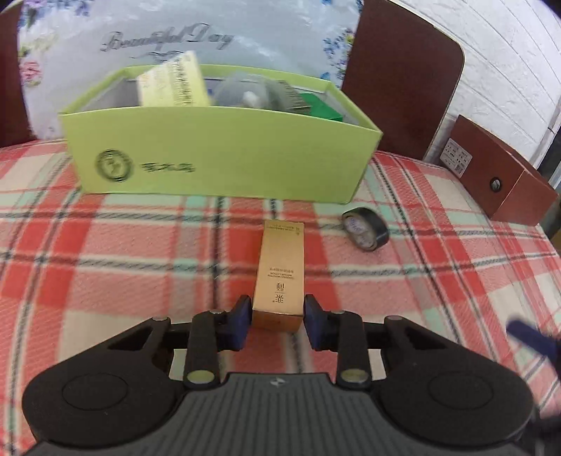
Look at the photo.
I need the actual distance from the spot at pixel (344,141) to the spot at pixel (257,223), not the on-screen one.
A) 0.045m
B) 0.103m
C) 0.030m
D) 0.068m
B)

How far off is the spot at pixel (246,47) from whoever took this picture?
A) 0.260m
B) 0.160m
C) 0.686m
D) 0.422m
A)

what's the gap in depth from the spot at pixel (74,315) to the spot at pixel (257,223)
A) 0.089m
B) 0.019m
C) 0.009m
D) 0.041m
A)

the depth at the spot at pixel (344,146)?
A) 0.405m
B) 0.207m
B)

